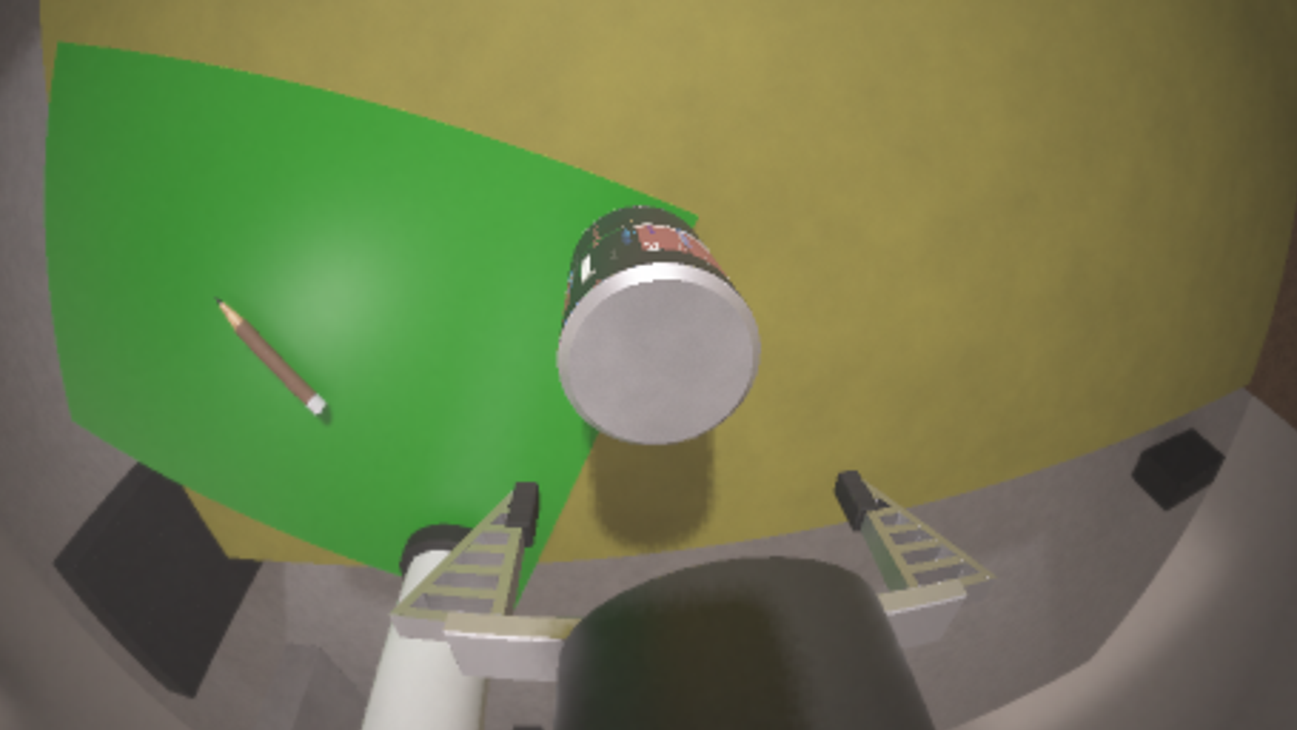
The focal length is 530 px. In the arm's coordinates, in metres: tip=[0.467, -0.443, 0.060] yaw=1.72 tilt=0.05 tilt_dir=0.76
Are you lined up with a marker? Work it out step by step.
Marker: at (275, 360)
Where the gripper would land: (670, 393)
Gap right in the picture: about -0.235 m
Gap up in the picture: about -0.034 m (as if seen from straight overhead; perspective puts the point's pixel above the landing spot)
Picture right, in the arm's axes = (cos(yaw), sin(yaw)) = (cos(1.72), sin(1.72)) = (-0.149, 0.989)
Picture up, in the arm's axes = (-sin(yaw), cos(yaw)) = (-0.989, -0.149)
Move = gap right * picture right + gap up * picture up = -0.235 * (-0.149, 0.989) + (-0.034) * (-0.989, -0.149) = (0.069, -0.227) m
Target = tip + move = (0.467, -0.443) + (0.069, -0.227) = (0.536, -0.670) m
Length of the move = sqrt(0.069^2 + (-0.227)^2) = 0.237 m
Lined up (within 0.02 m)? 0.237 >= 0.02, so no
